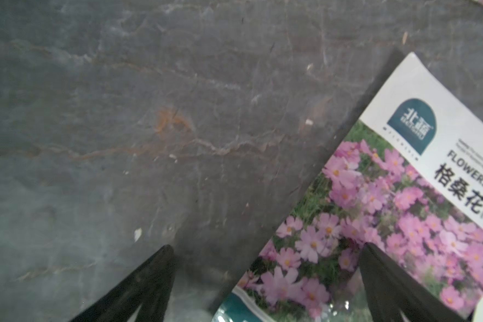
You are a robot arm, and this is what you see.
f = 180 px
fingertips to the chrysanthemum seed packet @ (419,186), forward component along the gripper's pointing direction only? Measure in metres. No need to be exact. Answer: 0.02 metres
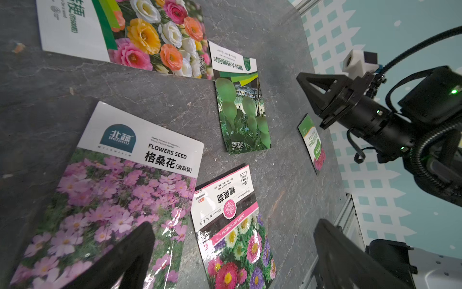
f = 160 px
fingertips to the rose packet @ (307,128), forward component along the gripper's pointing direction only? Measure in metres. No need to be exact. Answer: 0.37 metres
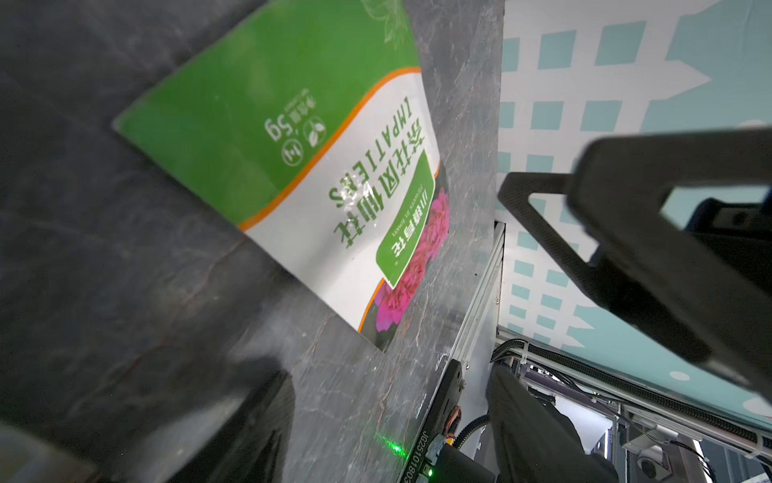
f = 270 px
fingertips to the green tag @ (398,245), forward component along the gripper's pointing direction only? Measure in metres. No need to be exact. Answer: 0.06 metres
